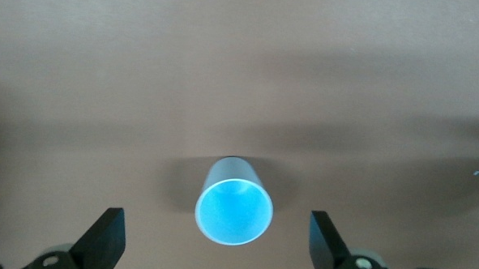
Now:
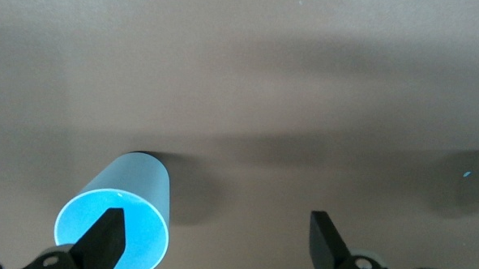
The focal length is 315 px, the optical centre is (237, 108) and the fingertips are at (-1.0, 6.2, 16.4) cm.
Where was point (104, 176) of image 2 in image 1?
[214, 174]
